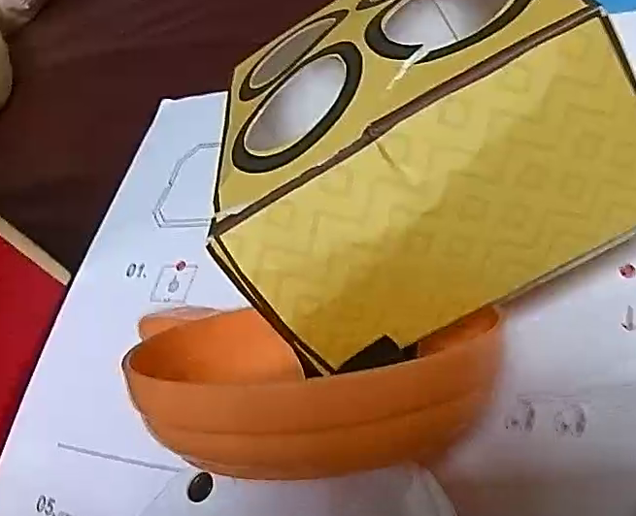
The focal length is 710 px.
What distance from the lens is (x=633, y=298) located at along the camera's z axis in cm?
18.2

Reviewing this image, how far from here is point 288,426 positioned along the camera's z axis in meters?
0.136

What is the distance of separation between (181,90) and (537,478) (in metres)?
0.317

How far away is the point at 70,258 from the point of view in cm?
34.7

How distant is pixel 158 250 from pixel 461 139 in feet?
0.590

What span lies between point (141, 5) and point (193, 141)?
253 mm

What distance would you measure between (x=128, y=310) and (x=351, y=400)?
0.542 ft

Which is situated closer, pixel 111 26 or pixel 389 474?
pixel 389 474

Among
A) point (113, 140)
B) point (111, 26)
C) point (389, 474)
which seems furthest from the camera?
point (111, 26)

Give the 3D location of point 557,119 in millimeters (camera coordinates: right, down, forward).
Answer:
(47, -29, 137)

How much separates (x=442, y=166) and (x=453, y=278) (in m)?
0.026

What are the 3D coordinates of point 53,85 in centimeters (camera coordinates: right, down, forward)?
(-19.3, -13.3, 50.7)

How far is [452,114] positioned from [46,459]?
0.203m

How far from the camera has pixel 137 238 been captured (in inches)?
11.96

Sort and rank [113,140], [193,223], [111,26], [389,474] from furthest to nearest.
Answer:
[111,26] > [113,140] > [193,223] > [389,474]

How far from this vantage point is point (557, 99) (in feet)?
0.444

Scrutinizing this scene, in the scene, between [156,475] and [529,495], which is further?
[156,475]

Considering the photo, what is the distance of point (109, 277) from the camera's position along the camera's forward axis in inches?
11.69

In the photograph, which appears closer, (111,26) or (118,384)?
(118,384)

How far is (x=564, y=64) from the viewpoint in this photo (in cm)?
13.3

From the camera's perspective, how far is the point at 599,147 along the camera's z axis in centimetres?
14.1

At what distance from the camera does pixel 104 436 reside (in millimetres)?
248

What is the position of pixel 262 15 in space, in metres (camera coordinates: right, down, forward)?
(-0.034, -0.153, 0.435)
